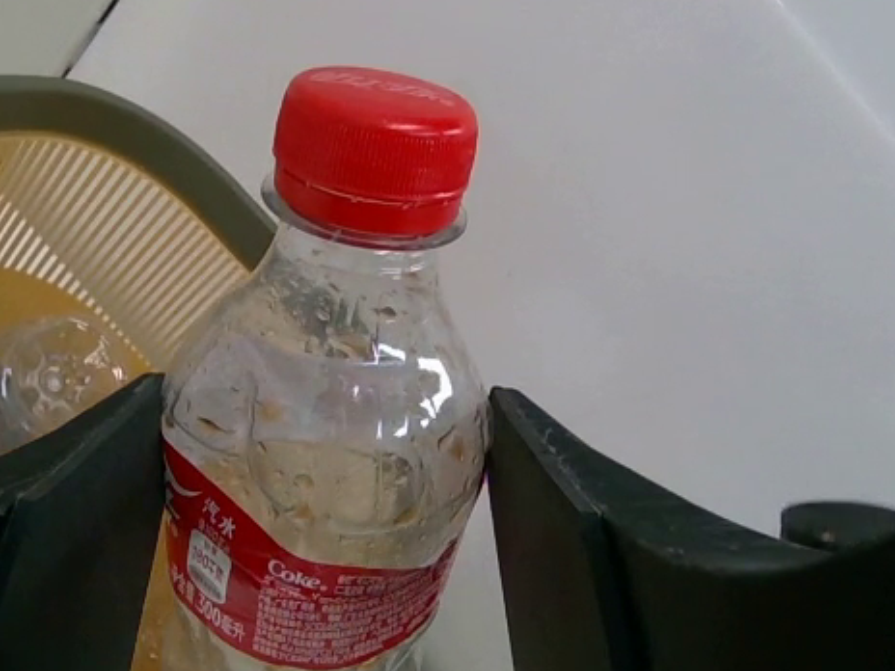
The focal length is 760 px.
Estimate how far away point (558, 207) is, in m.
0.540
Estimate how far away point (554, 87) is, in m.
0.516
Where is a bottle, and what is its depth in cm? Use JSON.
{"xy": [326, 407], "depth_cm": 11.8}
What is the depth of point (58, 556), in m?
0.093
